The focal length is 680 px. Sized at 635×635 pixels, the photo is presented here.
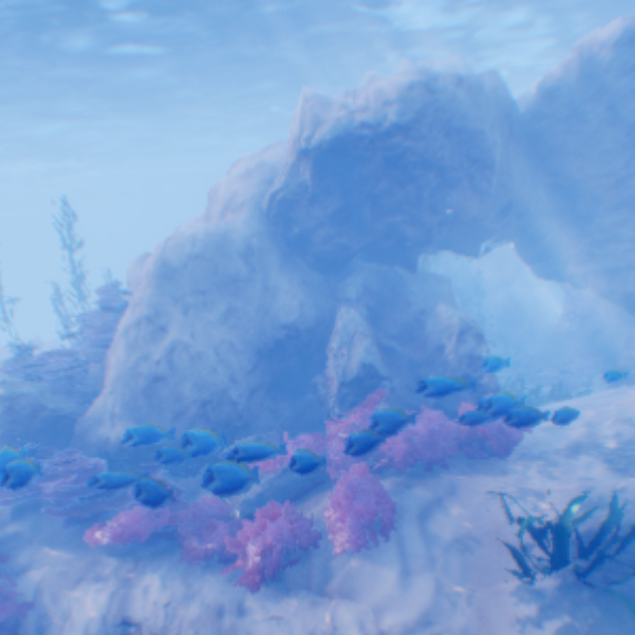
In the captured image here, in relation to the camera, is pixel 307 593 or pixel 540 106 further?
pixel 540 106

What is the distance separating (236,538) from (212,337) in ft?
16.2

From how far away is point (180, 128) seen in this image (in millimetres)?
44134

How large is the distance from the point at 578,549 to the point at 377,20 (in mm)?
23017

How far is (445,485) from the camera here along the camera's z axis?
10.4 metres

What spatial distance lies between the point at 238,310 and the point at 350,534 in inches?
261

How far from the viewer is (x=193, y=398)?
13194mm

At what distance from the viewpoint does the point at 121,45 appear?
25131 mm

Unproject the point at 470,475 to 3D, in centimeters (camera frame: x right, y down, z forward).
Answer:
(243, 258, 1070)

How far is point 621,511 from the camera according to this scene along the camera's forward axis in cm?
923

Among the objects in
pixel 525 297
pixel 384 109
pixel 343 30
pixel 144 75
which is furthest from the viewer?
pixel 525 297

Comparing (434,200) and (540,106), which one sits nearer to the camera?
(434,200)

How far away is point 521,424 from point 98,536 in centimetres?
654

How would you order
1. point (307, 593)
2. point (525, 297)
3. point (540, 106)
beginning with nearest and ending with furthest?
point (307, 593)
point (540, 106)
point (525, 297)

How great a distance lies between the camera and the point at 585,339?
23078mm

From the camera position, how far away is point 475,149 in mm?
15715

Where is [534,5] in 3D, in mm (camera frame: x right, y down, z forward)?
(7910, -11110, 28750)

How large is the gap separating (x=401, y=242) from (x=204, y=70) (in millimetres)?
17990

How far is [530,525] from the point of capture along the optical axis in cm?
880

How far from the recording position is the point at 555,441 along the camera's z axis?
1174 centimetres

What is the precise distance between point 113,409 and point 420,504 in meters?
6.62

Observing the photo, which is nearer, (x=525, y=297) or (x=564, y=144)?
(x=564, y=144)

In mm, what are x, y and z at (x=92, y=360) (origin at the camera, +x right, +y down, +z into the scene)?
(-5602, 1159, 16510)
